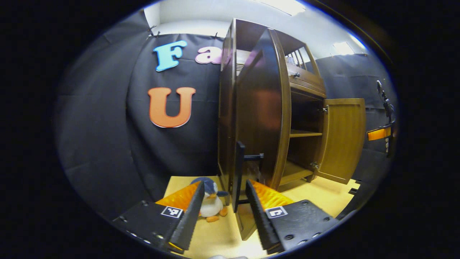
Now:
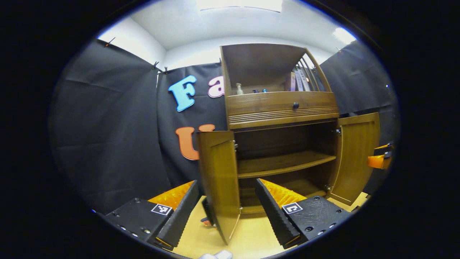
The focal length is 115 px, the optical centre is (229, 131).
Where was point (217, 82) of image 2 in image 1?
[208, 51]
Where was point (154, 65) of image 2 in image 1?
[151, 28]
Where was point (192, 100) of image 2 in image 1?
[176, 62]
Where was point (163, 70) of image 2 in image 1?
[155, 34]
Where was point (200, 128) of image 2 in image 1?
[178, 90]
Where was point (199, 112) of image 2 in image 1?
[181, 74]
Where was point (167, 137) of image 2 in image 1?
[136, 97]
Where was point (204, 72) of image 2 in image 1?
[196, 41]
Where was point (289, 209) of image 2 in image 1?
on the gripper
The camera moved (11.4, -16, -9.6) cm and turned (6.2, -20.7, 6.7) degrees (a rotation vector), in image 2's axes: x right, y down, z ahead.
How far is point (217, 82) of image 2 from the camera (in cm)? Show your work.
In image 1: (208, 51)
Lens distortion: too large to triangulate
Depth ≈ 86.3 cm
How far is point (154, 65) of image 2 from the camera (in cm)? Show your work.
In image 1: (151, 28)
Lens distortion: too large to triangulate
Depth ≈ 71.9 cm
